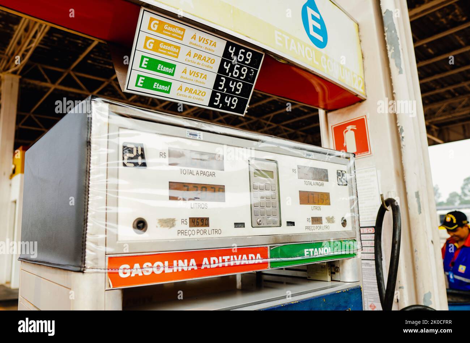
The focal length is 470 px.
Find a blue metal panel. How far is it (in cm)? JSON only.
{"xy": [327, 302], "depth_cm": 183.1}
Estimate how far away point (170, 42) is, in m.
1.830
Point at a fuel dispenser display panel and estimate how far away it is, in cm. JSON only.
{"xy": [225, 187], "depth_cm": 163.2}
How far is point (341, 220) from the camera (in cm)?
203.5
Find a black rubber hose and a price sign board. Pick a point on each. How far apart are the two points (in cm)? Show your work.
Black rubber hose: pixel (393, 258), depth ~ 204.2 cm
Price sign board: pixel (190, 65), depth ~ 195.3 cm
Difference across the image ~ 118.3 cm
Depth difference = 204.2 - 195.3 = 8.9 cm
Straight-line distance = sqrt(difference across the image**2 + depth difference**2) = sqrt(118.3**2 + 8.9**2) = 118.6 cm
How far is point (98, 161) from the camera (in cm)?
136.3
